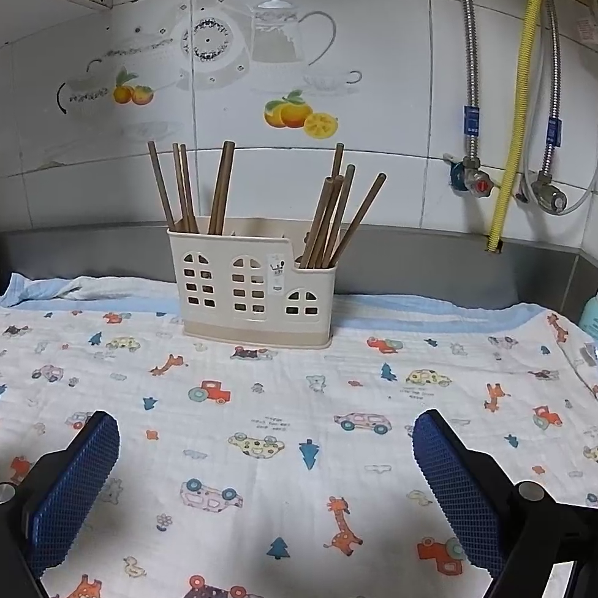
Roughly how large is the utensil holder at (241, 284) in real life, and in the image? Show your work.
Physical span: about 18.9 cm
Opposite edges: (176, 278), (334, 285)
Span in the image = sqrt((334 - 176)^2 + (285 - 278)^2) = 158 px
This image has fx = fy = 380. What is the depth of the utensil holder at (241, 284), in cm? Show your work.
Distance from the camera = focal length * physical span / span in the image = 380 * 18.9 / 158 = 45.5 cm
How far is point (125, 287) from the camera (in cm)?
56.6
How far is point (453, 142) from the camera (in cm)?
45.1
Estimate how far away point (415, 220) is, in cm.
51.9
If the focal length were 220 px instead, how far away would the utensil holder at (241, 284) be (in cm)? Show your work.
Distance from the camera = focal length * physical span / span in the image = 220 * 18.9 / 158 = 26.3 cm
